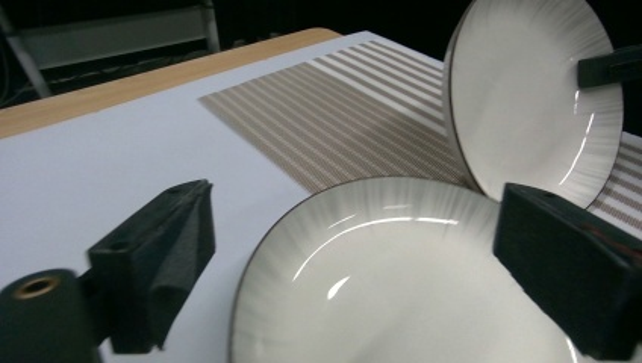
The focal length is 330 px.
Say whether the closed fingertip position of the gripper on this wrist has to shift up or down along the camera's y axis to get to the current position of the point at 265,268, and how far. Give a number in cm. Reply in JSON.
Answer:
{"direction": "down", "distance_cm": 3.6}

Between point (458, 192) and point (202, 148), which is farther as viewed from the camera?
point (202, 148)

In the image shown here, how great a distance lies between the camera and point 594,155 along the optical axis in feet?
0.89

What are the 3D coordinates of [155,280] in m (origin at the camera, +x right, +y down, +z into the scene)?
(-0.033, 0.020, 0.065)

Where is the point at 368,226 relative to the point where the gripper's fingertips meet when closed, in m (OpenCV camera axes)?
(0.020, 0.020, 0.092)

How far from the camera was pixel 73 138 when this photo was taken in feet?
0.93

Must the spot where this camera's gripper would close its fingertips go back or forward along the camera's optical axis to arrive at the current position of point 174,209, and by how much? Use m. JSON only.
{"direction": "back", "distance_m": 0.040}

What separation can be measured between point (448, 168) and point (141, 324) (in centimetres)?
26.7

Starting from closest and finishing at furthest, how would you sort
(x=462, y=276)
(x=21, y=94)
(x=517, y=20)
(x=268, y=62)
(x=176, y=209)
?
(x=176, y=209)
(x=462, y=276)
(x=517, y=20)
(x=268, y=62)
(x=21, y=94)

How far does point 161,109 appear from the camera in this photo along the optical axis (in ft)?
1.07

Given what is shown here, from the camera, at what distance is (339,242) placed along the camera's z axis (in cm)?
19.8

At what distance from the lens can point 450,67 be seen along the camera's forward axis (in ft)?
0.72

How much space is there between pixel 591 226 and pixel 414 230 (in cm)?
13.5

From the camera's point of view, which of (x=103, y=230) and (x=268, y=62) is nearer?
(x=103, y=230)

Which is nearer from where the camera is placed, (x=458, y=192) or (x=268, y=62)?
(x=458, y=192)

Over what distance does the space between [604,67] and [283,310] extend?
304mm

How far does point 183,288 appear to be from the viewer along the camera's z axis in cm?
7.7

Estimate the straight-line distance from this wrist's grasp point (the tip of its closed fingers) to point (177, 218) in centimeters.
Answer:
5.8

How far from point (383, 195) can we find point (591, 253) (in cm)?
13.9

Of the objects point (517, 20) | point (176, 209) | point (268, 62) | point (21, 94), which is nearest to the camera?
point (176, 209)

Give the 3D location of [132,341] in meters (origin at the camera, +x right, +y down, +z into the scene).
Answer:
(-0.037, 0.032, 0.064)

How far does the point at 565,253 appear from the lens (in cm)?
7.8

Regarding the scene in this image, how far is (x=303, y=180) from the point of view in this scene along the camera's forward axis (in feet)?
0.86

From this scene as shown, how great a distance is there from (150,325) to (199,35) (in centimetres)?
178.7

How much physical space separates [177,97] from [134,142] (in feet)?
0.26

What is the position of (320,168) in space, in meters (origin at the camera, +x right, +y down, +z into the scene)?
(-0.001, -0.011, 0.274)

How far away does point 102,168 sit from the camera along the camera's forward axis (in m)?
0.26
